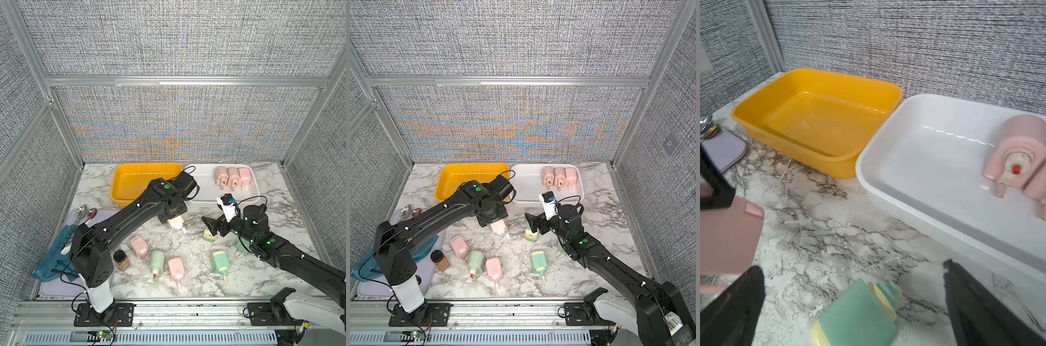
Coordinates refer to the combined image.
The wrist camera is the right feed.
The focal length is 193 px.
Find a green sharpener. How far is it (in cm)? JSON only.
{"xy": [856, 320], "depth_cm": 16.7}
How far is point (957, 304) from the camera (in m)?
0.084
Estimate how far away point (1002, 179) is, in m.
0.292
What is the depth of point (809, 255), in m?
0.290
